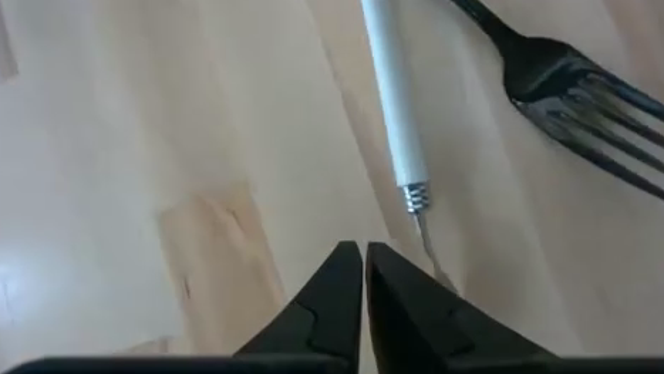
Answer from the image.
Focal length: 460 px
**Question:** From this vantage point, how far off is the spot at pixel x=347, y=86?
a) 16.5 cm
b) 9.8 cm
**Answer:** a

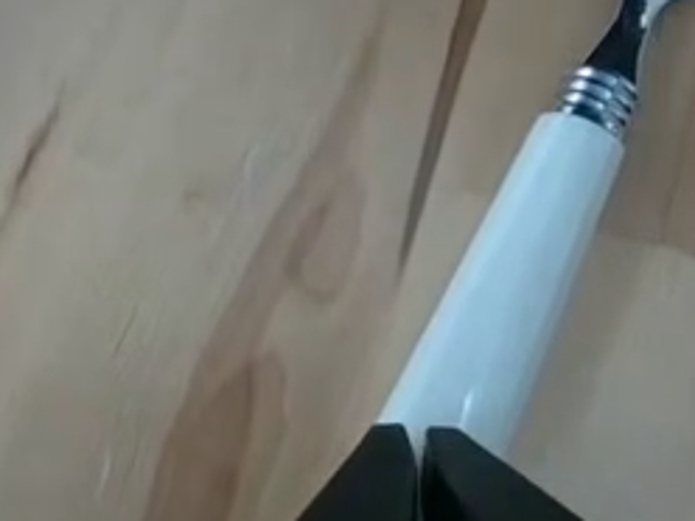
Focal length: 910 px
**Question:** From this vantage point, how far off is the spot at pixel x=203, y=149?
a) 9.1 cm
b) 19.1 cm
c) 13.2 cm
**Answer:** c

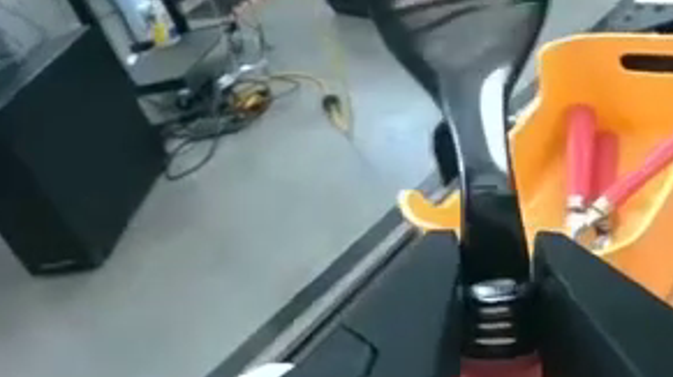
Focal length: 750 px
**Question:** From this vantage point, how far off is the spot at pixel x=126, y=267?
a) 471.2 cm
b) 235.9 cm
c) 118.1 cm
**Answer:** b

